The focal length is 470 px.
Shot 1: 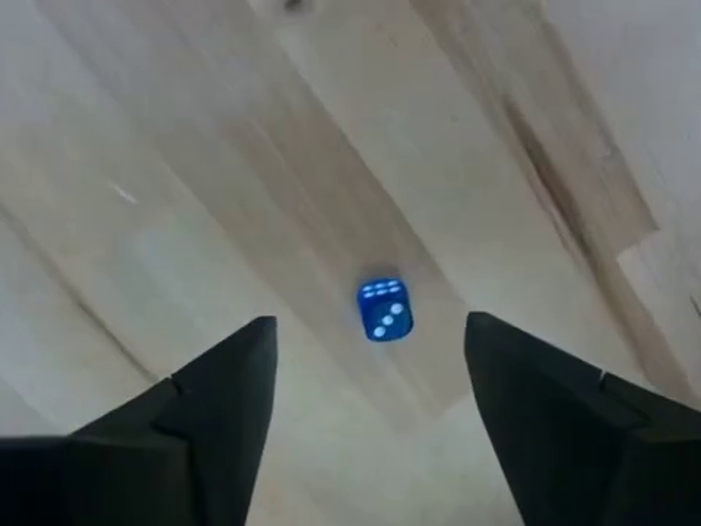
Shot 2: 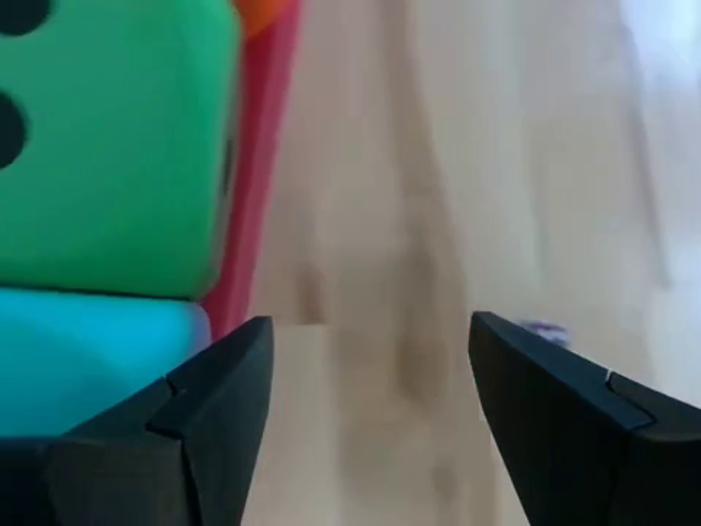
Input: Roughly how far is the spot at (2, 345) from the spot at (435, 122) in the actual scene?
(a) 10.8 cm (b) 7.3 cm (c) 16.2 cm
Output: (c) 16.2 cm
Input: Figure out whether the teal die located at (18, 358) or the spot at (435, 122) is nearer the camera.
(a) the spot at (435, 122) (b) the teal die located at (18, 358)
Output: (b) the teal die located at (18, 358)
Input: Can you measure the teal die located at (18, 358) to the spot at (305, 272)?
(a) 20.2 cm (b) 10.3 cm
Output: (b) 10.3 cm
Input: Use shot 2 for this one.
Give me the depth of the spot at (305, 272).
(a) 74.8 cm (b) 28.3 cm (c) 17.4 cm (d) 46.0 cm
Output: (c) 17.4 cm
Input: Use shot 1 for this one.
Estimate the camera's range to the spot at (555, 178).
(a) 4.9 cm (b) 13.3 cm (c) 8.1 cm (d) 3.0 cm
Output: (b) 13.3 cm
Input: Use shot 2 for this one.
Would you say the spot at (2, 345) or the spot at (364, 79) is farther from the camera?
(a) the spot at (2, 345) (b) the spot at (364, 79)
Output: (b) the spot at (364, 79)
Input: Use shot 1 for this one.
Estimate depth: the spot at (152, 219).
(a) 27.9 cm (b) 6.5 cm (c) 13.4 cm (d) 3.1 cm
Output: (c) 13.4 cm
